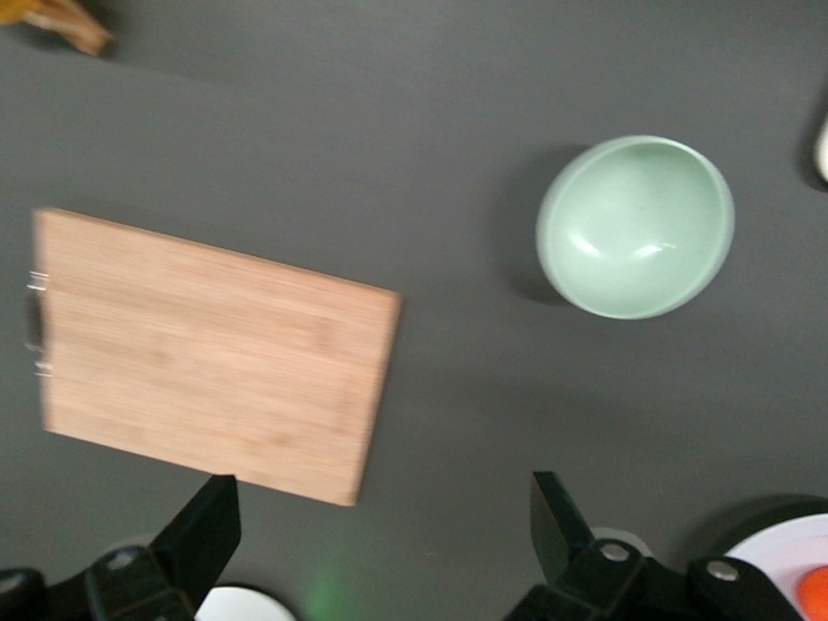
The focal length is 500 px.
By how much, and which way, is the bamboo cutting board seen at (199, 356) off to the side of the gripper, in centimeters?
20.2 cm left
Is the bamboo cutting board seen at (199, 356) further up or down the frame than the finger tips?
up
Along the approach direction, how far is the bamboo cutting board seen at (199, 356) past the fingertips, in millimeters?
320 mm
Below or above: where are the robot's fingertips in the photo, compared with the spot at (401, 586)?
above
